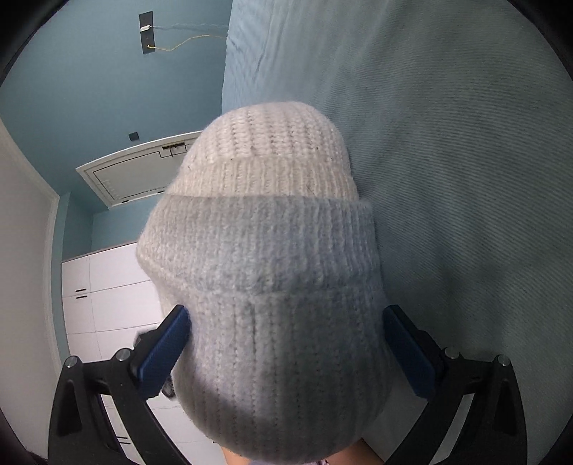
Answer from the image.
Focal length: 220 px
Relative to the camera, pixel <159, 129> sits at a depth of 131.1 cm.
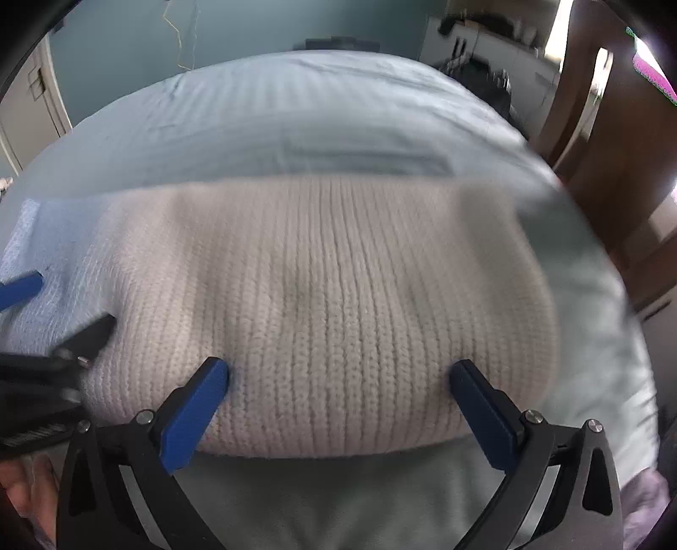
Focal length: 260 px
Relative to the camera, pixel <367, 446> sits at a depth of 9.5 cm.
